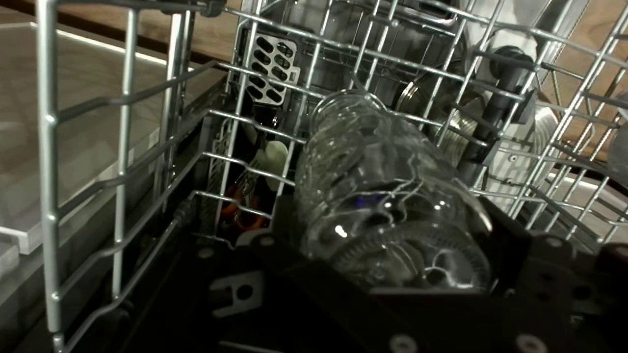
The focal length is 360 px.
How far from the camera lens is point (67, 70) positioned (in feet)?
1.696

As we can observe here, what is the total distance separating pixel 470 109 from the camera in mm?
311

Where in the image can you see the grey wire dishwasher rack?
[47, 147]

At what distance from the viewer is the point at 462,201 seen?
5.25 inches

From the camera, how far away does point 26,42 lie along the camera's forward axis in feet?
1.910

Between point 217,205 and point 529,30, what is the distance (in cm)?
30.5

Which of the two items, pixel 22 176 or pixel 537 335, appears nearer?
pixel 537 335

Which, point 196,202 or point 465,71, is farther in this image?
point 196,202

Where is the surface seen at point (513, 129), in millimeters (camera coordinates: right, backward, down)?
(188, -343, -46)

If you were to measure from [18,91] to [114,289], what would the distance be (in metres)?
0.351

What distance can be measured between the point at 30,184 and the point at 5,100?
0.188 metres

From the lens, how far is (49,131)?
0.409 feet

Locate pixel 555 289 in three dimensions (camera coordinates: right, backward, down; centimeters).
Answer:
(5.9, -8.9, 2.8)

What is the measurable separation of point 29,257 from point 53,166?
14.7cm

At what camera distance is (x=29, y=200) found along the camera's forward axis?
25.4cm

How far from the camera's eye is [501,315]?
0.087 m

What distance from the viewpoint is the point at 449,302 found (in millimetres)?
93

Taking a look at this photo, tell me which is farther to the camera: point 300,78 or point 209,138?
point 300,78
